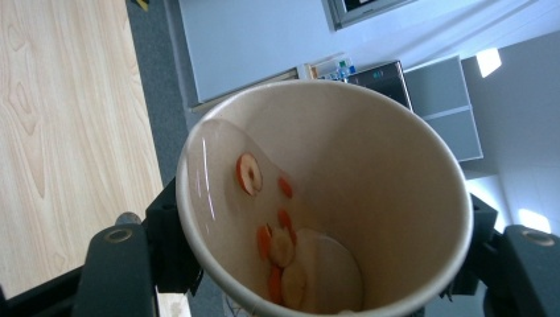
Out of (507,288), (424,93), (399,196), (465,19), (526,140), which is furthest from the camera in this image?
(526,140)

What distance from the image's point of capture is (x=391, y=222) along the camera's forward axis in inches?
3.74

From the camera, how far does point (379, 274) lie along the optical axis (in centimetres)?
9.9

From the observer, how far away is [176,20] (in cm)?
169.1

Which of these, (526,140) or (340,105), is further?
(526,140)

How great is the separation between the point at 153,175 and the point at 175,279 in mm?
443

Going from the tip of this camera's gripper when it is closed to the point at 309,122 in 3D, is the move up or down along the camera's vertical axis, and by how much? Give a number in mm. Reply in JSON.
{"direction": "up", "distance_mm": 20}

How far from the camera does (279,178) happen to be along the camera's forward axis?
120mm

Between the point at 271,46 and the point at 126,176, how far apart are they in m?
1.255

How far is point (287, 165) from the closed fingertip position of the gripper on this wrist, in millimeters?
9

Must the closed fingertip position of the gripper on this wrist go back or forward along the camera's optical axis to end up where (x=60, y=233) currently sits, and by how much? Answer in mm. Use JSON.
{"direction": "forward", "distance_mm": 212}

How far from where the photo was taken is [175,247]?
74mm

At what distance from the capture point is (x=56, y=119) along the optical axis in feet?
1.153

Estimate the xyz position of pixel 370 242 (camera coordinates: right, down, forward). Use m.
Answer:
(0.035, 0.032, 0.109)

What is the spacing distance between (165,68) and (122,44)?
1164 millimetres

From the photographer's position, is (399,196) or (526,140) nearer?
(399,196)

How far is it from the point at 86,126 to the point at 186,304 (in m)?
0.322

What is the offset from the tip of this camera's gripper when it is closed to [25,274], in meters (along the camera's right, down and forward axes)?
(-0.264, 0.110, 0.175)

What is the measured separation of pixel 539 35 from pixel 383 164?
2.488 m

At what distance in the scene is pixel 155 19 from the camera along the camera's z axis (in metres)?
1.569

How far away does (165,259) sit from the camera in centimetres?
7.4

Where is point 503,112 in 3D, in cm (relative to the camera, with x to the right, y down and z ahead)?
(185.6, -37.6, 234.9)

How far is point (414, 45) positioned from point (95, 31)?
5.032 ft

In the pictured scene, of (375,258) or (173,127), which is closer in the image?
(375,258)

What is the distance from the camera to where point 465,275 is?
0.074 meters

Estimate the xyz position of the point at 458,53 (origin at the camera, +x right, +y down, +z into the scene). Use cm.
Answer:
(115.8, -67.6, 183.4)

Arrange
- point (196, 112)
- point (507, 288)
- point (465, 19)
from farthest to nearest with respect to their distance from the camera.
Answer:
point (196, 112), point (465, 19), point (507, 288)
